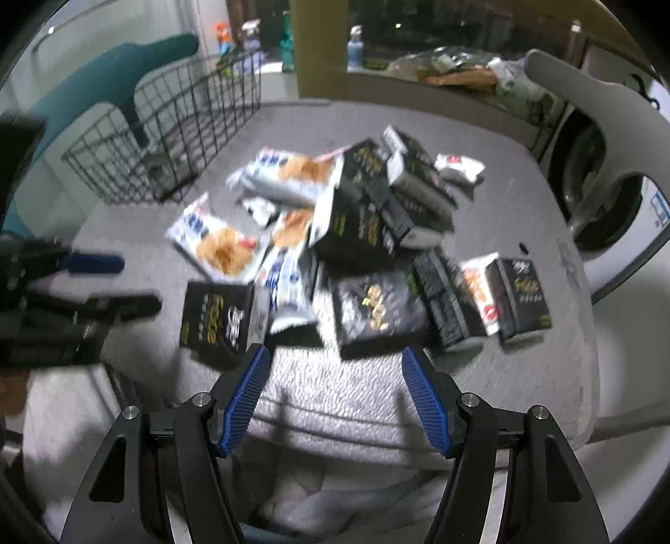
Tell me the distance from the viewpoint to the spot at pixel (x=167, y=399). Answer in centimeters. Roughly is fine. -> 14
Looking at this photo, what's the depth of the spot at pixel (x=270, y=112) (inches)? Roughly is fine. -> 13
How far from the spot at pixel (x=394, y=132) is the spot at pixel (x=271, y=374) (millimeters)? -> 241
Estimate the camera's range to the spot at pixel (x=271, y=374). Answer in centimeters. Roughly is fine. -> 15
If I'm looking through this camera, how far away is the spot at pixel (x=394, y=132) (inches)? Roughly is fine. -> 9
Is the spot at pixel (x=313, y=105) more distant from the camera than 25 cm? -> Yes
